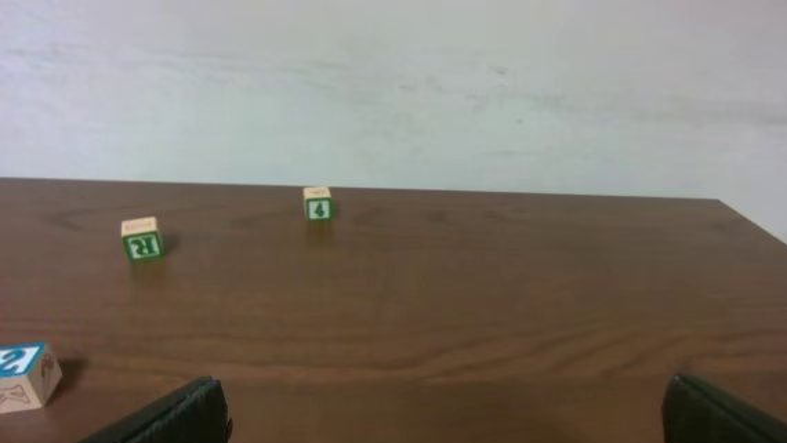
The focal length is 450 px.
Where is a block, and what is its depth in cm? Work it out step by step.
Location: (29, 365)
Edges: (31, 344), (31, 409)
Size in pixels = 409 - 344 = 65 px
Physical size: about 4.1 cm
Distance = focal length * physical size / size in pixels = 450 * 4.1 / 65 = 28.4 cm
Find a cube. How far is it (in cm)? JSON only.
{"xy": [318, 193], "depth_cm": 51.7}
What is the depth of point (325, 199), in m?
0.51
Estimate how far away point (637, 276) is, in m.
0.49
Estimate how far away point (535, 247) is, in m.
0.52
